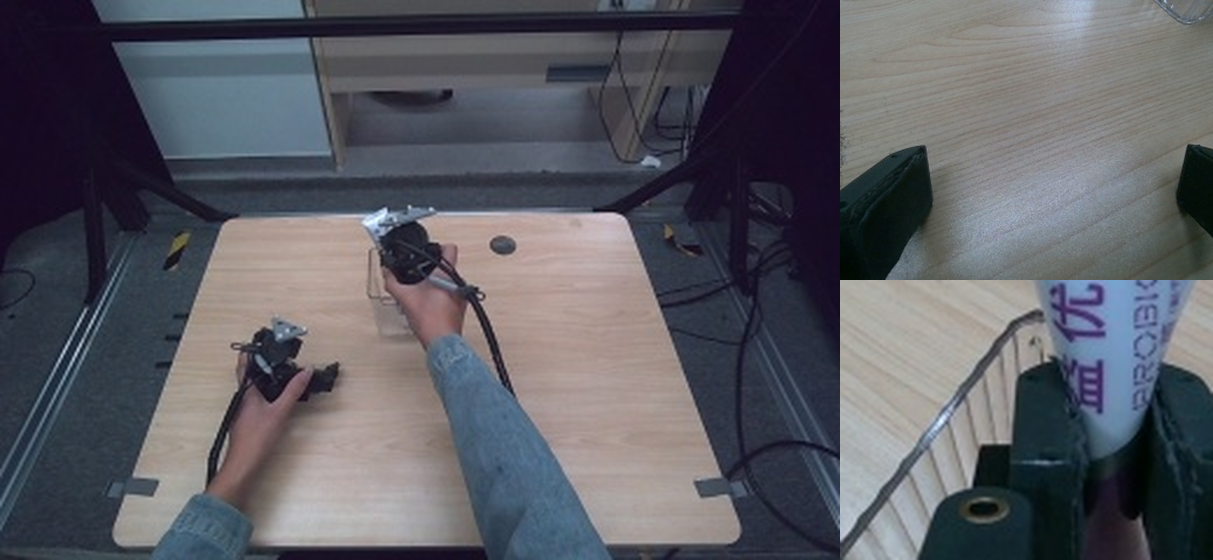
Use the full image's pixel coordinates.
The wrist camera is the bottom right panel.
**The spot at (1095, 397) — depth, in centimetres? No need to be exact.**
Depth: 9 centimetres.

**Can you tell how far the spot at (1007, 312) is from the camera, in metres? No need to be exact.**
About 0.28 metres from the camera.

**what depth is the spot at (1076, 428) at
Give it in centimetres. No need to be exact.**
The depth is 9 centimetres.

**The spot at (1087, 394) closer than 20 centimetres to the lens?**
Yep

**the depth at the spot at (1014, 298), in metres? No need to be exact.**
The depth is 0.28 metres.

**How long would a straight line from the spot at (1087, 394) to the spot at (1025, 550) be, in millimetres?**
Around 29 millimetres.

